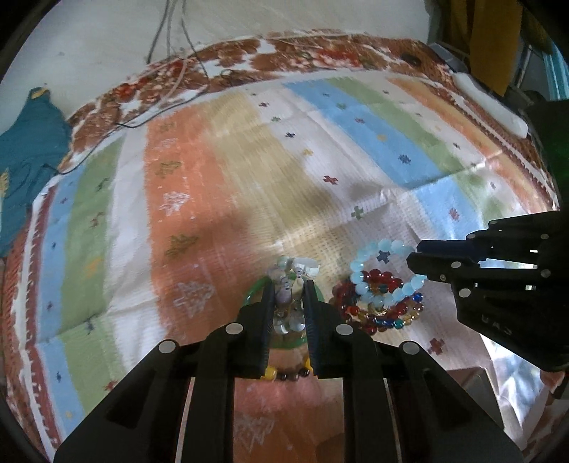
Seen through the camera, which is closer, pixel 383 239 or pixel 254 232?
pixel 383 239

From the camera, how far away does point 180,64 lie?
0.484 metres

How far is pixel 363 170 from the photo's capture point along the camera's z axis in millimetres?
273

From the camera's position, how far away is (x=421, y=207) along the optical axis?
23.4cm

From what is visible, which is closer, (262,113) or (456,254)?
(456,254)

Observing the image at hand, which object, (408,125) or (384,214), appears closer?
(384,214)

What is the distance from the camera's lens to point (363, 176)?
0.871 ft

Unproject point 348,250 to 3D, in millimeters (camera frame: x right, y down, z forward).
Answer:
(60, 16, 215)

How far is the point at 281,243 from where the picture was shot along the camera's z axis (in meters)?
0.218

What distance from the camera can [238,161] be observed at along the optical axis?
282 mm

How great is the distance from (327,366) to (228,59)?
0.749 meters

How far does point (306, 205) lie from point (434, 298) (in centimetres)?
17.5

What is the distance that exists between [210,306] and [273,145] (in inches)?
9.04

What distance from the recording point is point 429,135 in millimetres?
336

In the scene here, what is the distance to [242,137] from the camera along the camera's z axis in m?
0.311

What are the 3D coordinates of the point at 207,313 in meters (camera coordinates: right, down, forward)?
(-0.075, 0.073, 0.184)

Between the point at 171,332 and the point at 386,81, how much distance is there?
0.745 meters

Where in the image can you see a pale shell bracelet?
[290,281]
